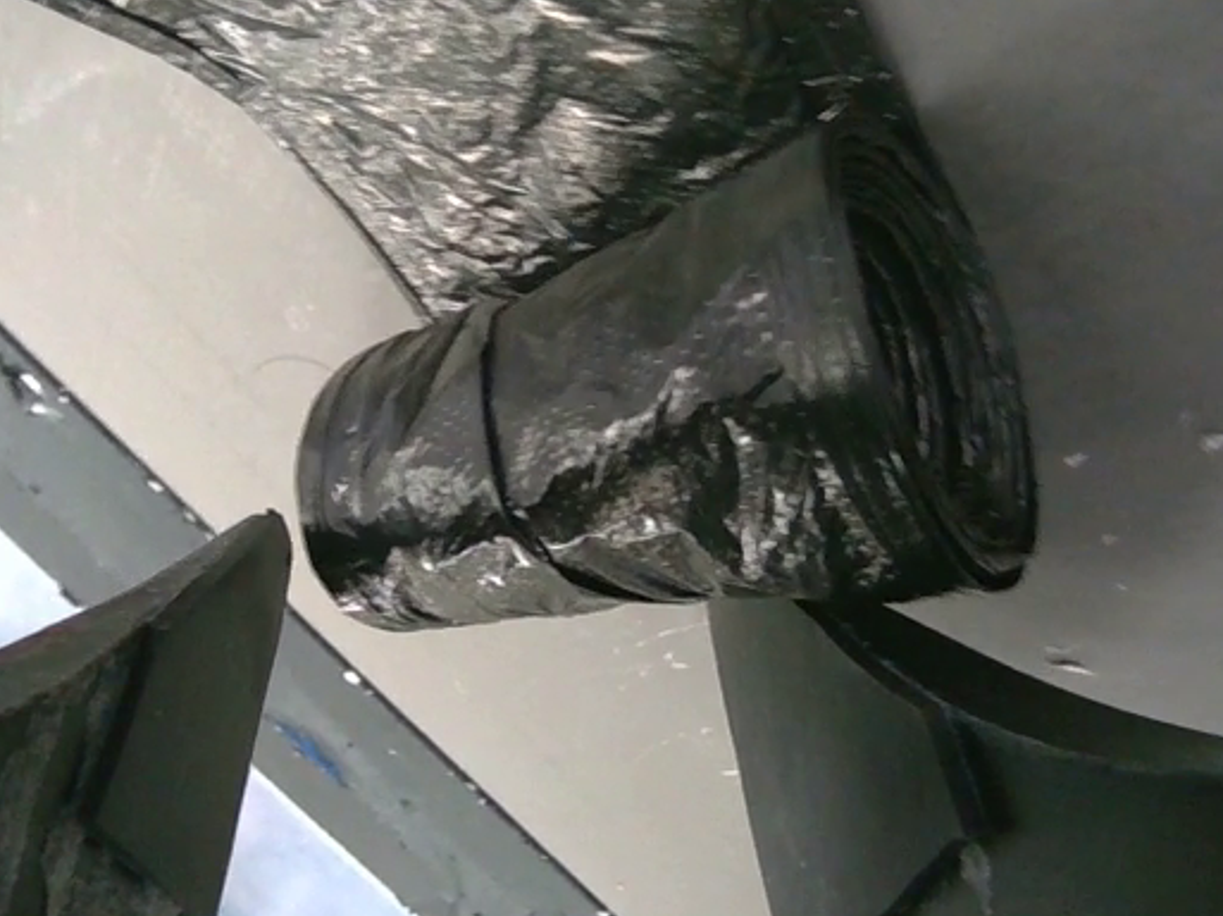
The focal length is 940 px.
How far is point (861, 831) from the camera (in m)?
0.09
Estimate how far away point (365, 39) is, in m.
0.12
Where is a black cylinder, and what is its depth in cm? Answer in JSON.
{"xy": [761, 399], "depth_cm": 8.4}
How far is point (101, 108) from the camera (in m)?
0.17
